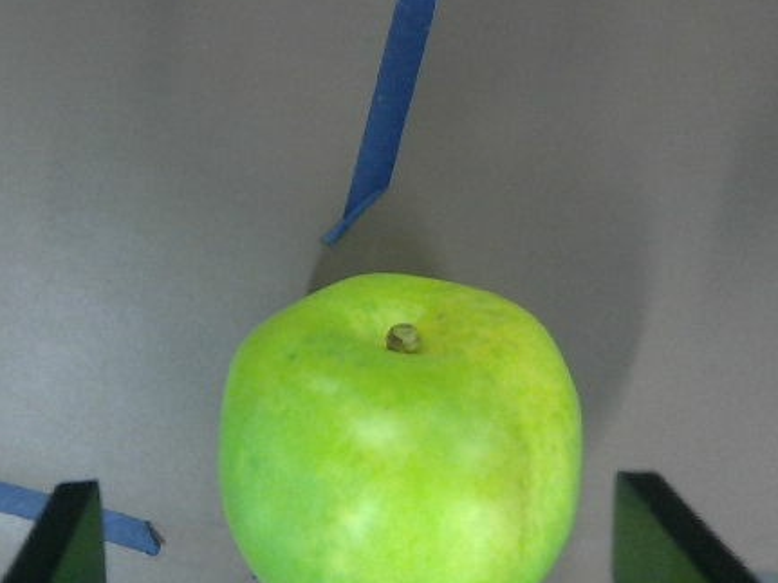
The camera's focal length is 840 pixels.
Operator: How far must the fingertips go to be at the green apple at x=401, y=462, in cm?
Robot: 1.1 cm.
